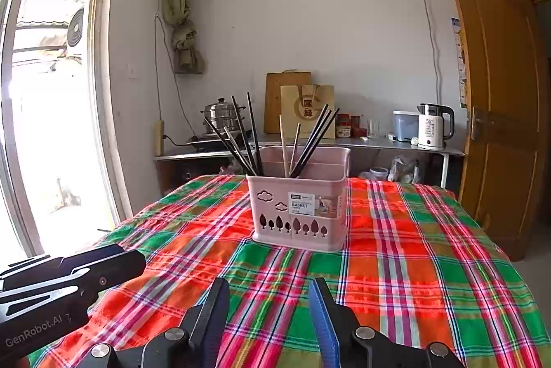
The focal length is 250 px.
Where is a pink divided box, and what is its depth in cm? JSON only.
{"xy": [302, 213], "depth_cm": 36.7}
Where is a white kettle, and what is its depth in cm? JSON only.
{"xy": [430, 120], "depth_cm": 100.9}
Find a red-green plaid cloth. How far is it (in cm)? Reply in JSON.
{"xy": [418, 273], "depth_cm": 29.4}
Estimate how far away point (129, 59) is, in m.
1.131
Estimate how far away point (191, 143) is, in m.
1.452
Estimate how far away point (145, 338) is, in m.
0.234
